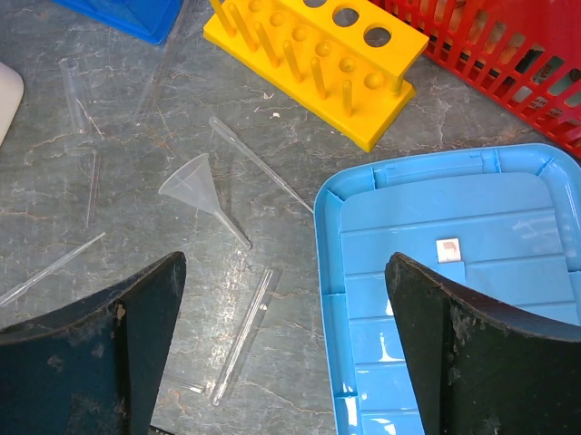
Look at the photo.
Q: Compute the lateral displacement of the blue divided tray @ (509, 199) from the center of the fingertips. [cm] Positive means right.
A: 20.5
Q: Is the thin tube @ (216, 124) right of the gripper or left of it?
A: left
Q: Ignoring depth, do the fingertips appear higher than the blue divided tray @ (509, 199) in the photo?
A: no
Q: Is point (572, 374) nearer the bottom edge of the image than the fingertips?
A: yes
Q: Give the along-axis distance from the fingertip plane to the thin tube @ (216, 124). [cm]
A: 24.8
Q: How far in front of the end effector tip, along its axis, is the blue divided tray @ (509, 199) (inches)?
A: 5.3
